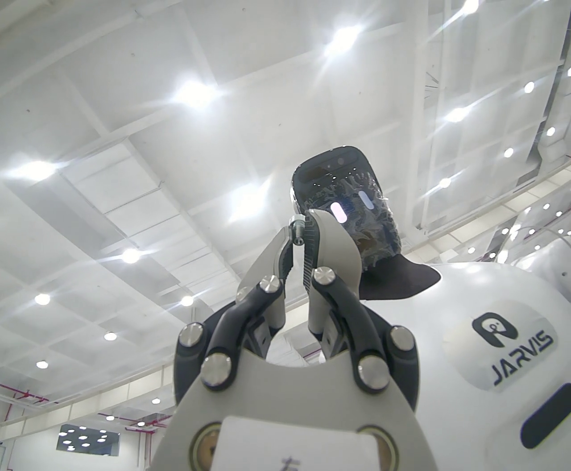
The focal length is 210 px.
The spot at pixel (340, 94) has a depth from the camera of 7.9 feet.
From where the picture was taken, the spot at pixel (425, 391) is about 0.6 feet away.
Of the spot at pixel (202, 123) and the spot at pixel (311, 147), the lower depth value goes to the spot at pixel (202, 123).
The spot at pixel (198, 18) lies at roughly 5.7 feet from the camera.
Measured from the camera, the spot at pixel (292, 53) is 6.8 feet away.
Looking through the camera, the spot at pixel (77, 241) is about 7.8 feet away.
